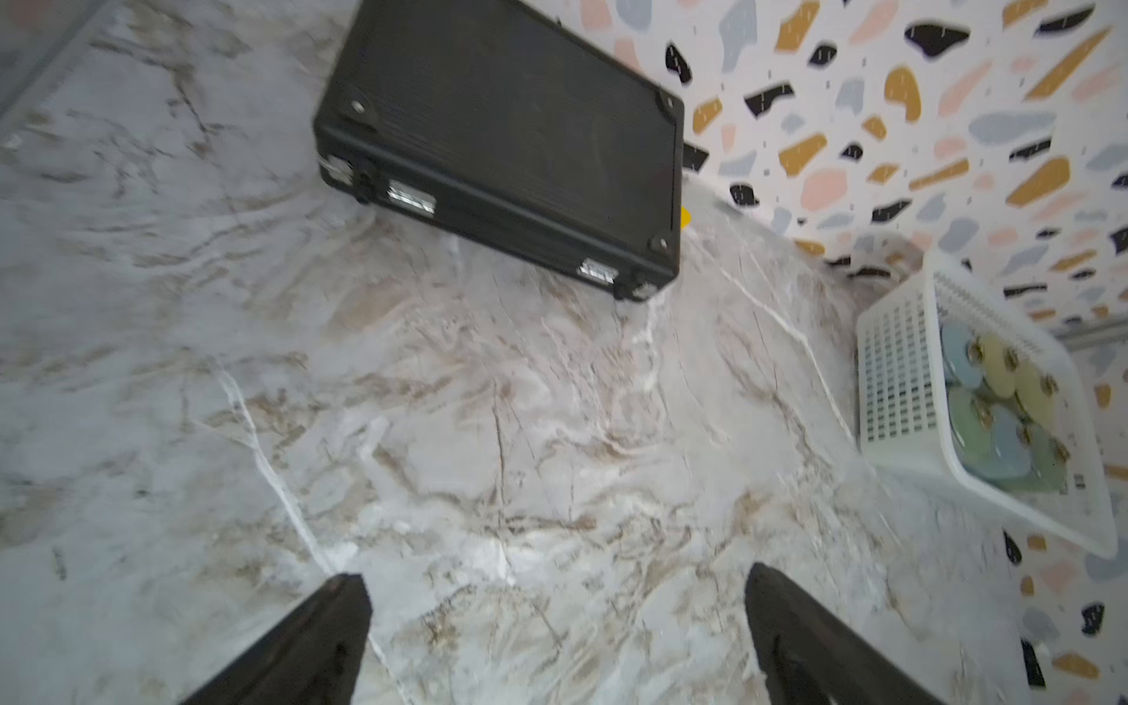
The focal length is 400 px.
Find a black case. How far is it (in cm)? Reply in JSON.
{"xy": [483, 126], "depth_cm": 30.3}
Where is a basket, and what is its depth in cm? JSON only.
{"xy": [902, 400], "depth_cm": 43.1}
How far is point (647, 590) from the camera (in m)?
0.328
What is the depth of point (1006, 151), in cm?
40.3
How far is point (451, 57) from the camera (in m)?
0.306
